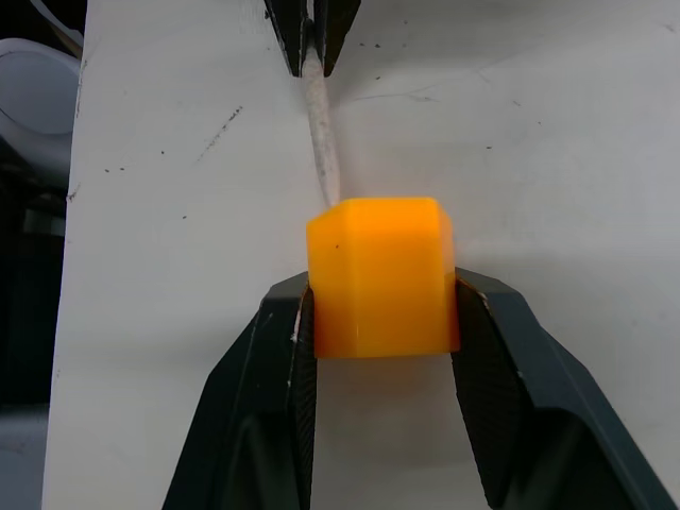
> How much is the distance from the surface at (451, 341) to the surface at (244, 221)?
6 centimeters
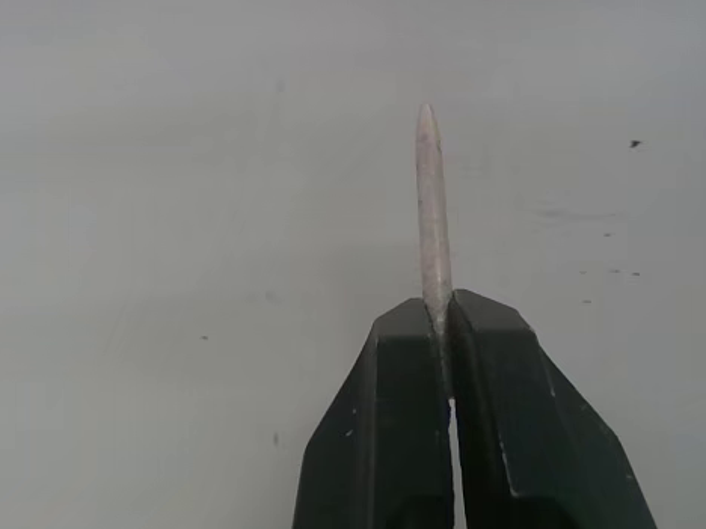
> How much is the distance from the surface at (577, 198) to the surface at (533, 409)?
9 centimeters
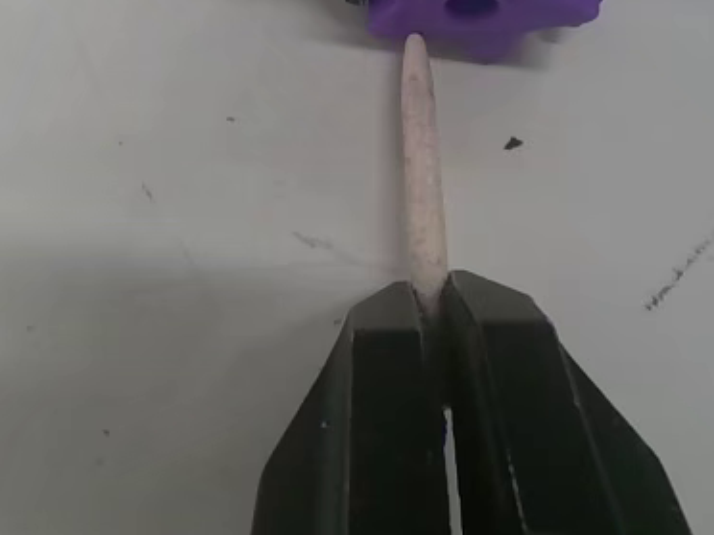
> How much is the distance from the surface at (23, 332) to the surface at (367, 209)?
5 centimeters
